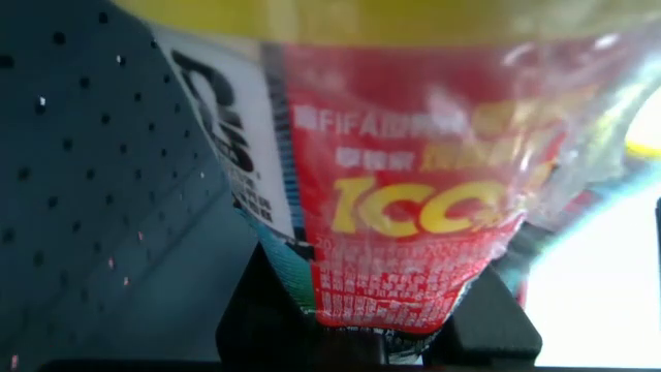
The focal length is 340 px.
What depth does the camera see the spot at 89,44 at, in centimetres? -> Approximately 15.8 centimetres.
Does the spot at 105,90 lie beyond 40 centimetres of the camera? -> Nope.
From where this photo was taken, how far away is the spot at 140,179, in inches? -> Approximately 8.9 inches.
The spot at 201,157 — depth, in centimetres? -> Approximately 29.0 centimetres.
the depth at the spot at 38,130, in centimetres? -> Approximately 15.2 centimetres.
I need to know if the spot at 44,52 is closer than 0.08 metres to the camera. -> Nope.
